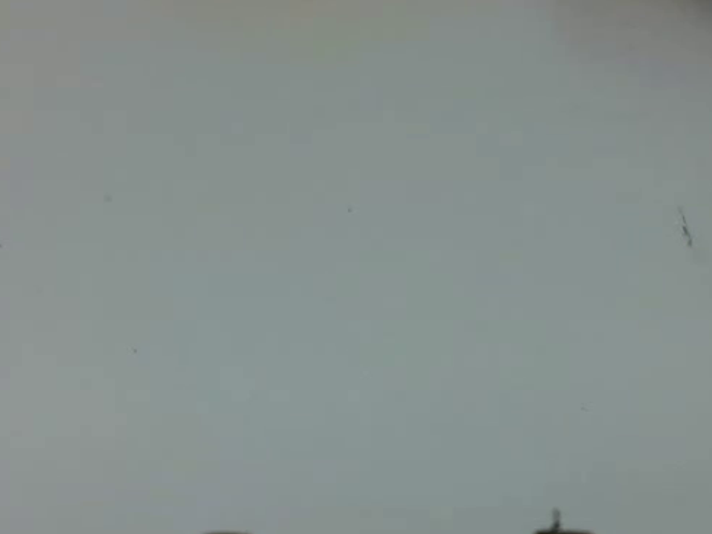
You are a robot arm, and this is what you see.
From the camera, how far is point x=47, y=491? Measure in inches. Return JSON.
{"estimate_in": 11.9}
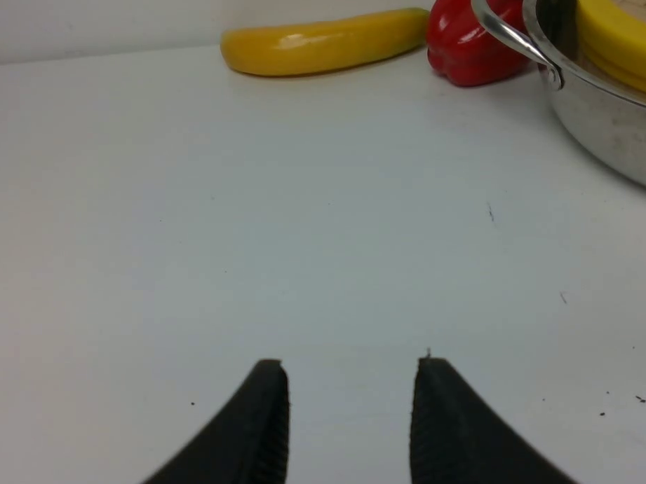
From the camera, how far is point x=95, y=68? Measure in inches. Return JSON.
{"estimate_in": 20.7}
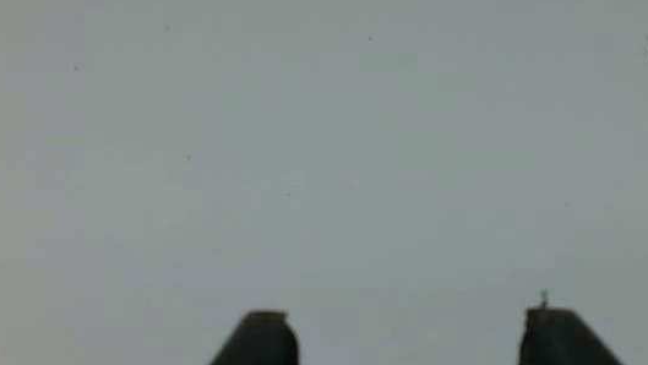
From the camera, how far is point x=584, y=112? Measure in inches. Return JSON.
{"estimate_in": 13.1}
